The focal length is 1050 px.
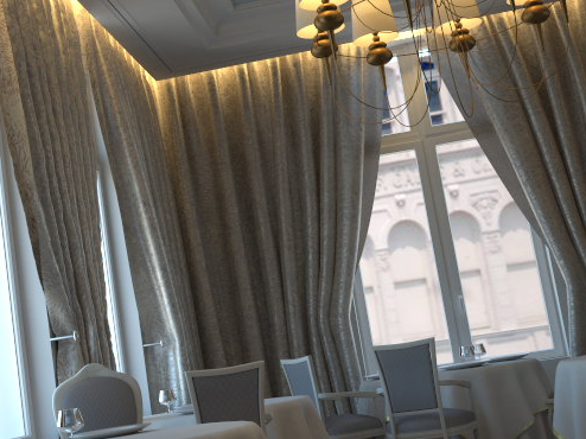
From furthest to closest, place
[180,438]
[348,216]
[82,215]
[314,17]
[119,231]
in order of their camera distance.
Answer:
[348,216]
[119,231]
[82,215]
[314,17]
[180,438]

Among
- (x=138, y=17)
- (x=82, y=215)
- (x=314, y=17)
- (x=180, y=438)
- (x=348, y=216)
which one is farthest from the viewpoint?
(x=348, y=216)

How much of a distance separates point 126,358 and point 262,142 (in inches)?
107

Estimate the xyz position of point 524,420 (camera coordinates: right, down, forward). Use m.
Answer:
(1.76, 1.54, 8.33)

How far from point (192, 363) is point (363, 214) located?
2.28m

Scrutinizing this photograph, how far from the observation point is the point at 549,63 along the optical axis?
10.2 metres

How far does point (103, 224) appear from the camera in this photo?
920 centimetres

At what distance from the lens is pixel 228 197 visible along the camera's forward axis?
33.9 ft

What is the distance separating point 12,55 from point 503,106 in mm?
5279

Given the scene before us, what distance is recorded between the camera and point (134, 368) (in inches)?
360

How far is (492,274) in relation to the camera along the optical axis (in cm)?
1681

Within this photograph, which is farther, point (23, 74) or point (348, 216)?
point (348, 216)

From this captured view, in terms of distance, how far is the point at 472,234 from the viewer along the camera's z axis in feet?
55.5

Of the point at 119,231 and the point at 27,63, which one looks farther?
the point at 119,231

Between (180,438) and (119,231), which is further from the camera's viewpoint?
(119,231)

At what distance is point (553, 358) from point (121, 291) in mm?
4054

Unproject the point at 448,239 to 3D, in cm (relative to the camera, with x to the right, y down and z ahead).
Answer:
(151, 19, 1052)

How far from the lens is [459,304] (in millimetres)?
10433

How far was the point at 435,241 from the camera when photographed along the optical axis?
10.5m

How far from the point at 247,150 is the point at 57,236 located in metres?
3.89

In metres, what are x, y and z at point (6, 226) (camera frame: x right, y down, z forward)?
(-1.89, 0.05, 6.80)

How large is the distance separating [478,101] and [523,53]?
626mm

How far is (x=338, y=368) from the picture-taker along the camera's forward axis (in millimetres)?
9957
